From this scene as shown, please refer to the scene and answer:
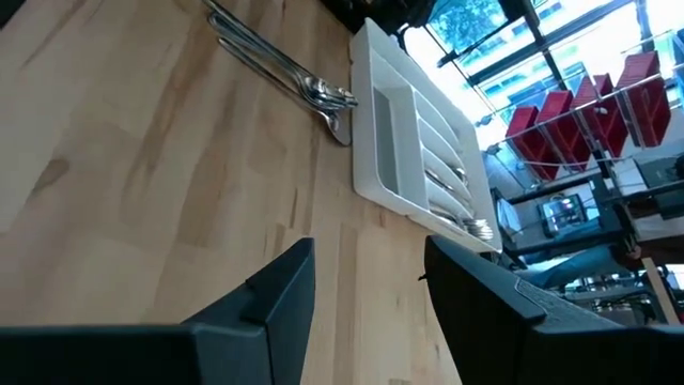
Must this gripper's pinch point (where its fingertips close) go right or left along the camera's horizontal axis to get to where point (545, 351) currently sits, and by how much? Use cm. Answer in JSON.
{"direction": "right", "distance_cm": 2.2}

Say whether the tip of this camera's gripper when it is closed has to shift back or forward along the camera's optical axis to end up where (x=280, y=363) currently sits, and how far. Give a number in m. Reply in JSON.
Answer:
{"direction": "back", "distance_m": 0.046}

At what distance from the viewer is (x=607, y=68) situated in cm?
333.2

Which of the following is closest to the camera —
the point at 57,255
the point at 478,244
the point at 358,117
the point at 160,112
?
the point at 57,255

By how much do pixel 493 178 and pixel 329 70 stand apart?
3.50m

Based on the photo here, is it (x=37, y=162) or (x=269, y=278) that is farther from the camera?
(x=37, y=162)

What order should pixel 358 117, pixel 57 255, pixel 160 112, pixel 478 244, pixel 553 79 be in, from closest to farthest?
pixel 57 255 < pixel 160 112 < pixel 358 117 < pixel 478 244 < pixel 553 79

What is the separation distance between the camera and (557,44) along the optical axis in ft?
11.74

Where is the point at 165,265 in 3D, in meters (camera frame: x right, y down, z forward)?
(-0.127, 0.052, 0.247)

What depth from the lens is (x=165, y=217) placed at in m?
0.26

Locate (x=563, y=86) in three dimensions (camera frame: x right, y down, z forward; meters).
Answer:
(2.388, -1.156, 3.696)

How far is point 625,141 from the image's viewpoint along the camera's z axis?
3.48 metres

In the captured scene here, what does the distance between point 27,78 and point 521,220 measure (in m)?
3.57

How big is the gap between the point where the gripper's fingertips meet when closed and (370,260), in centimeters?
32.2

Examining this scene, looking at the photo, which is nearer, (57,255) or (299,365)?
(299,365)

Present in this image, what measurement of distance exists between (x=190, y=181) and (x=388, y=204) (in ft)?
0.86

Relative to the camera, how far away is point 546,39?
3563 millimetres

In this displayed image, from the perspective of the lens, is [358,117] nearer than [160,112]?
No

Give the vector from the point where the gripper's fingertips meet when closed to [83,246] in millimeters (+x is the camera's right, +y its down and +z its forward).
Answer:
(-172, 15, 106)

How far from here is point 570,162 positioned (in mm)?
3737

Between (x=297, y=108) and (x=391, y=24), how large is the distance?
0.28m

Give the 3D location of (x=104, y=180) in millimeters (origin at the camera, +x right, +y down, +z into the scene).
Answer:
(-163, -9, 236)

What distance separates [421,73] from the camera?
24.85 inches

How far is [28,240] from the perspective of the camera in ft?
0.65

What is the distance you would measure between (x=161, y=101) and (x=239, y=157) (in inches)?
3.16

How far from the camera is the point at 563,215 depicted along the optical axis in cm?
356.8

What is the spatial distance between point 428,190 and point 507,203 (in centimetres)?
293.8
